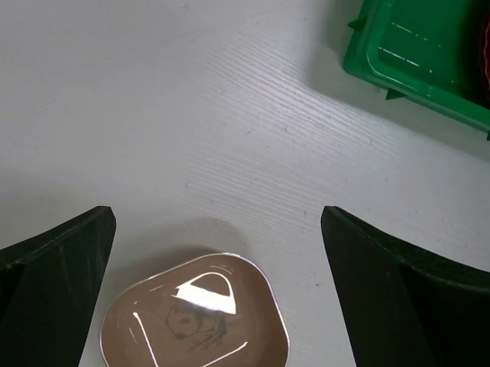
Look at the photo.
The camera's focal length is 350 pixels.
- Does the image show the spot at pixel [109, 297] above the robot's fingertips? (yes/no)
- no
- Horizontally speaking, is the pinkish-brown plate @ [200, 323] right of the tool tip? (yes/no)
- no
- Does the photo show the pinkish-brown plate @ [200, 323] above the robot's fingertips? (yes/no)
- no
